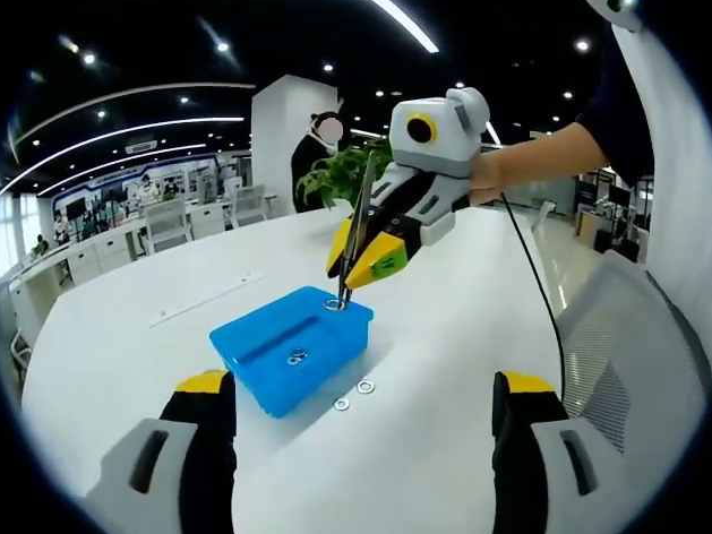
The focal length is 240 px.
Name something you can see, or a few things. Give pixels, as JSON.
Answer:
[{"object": "loose washer", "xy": [296, 359]}]

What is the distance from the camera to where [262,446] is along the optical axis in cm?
16.0

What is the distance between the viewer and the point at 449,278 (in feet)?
1.593

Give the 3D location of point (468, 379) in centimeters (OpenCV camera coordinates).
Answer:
(12.8, 13.0, 23.2)

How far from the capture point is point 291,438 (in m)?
0.173

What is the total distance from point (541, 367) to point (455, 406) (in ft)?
0.470

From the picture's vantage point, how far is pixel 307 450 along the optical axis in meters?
0.162

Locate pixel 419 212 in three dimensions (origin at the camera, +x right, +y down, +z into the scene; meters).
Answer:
(0.049, -0.042, 0.176)

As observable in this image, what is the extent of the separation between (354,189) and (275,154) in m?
2.898

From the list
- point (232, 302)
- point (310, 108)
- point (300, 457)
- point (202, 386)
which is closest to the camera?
point (202, 386)

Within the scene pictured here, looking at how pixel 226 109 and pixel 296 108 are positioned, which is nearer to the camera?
pixel 296 108

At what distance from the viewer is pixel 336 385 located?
0.240 metres

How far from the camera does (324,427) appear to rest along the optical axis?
0.188 meters

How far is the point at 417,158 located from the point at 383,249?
9.6cm

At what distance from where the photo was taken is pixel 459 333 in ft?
1.031

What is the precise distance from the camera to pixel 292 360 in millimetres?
270

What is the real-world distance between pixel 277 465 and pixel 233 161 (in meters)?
6.342

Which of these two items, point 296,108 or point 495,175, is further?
point 296,108
